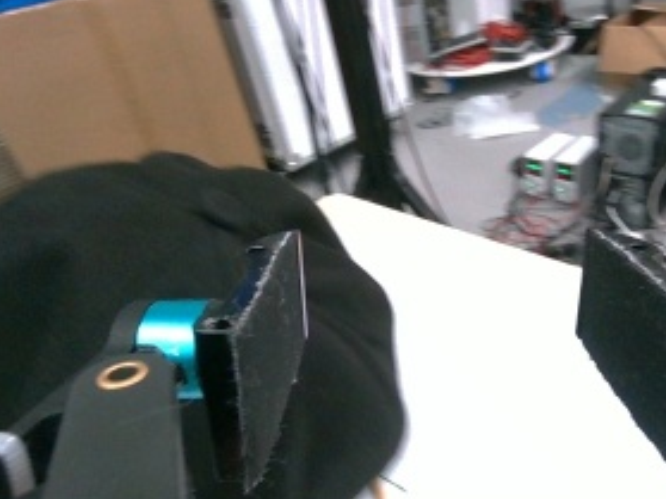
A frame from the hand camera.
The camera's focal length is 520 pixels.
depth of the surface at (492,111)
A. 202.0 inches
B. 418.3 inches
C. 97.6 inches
C

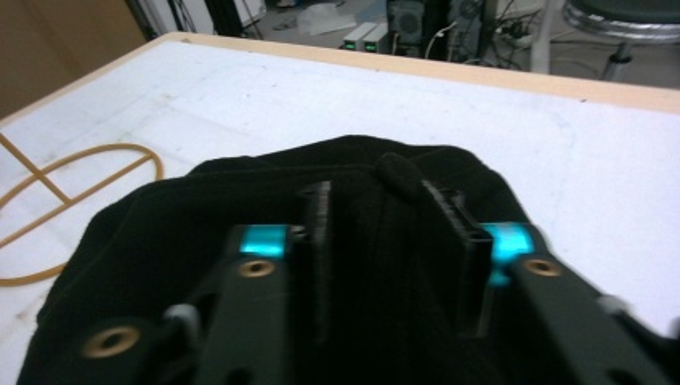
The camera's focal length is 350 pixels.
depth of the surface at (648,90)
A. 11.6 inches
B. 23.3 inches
A

